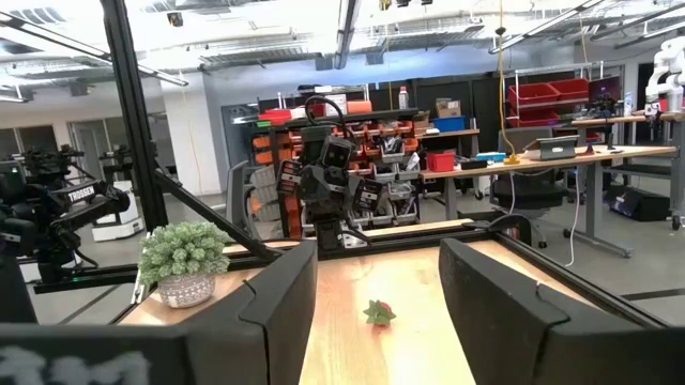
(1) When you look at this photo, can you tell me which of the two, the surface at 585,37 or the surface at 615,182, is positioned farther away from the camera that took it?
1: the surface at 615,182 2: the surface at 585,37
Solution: 2
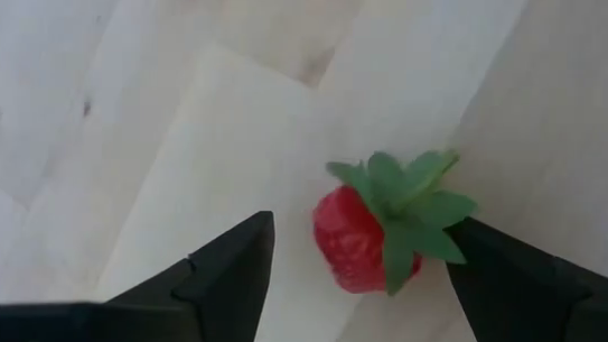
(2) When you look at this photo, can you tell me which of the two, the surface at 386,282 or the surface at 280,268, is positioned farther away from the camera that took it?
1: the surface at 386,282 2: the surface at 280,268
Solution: 2
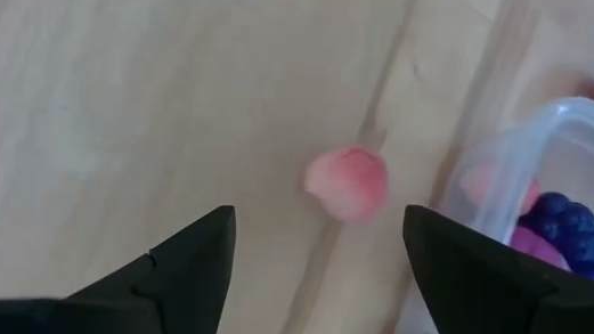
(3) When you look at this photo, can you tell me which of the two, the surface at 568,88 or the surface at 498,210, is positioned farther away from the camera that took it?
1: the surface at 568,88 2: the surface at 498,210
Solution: 1
